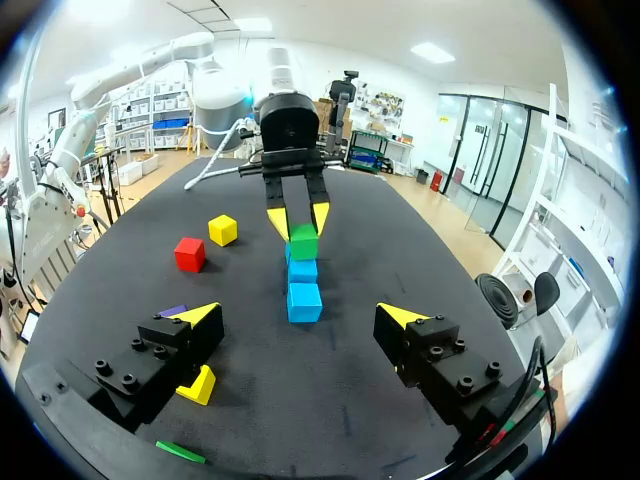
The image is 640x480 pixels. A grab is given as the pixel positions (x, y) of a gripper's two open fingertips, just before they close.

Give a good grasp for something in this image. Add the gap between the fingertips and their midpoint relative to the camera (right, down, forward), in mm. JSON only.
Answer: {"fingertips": [[277, 308], [325, 307]], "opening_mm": 51, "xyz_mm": [-4, 79, 212]}

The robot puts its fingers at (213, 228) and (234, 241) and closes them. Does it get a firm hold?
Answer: Yes

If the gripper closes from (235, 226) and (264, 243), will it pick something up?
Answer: No

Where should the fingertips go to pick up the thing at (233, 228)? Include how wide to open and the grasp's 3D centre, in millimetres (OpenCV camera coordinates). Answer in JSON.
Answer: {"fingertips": [[212, 249], [239, 225]], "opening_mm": 70, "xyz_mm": [-116, 6, 293]}

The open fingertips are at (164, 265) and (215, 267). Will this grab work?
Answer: Yes

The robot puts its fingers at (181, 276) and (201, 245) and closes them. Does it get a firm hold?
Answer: Yes

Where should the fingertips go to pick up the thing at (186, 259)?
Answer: [[169, 255], [217, 261]]

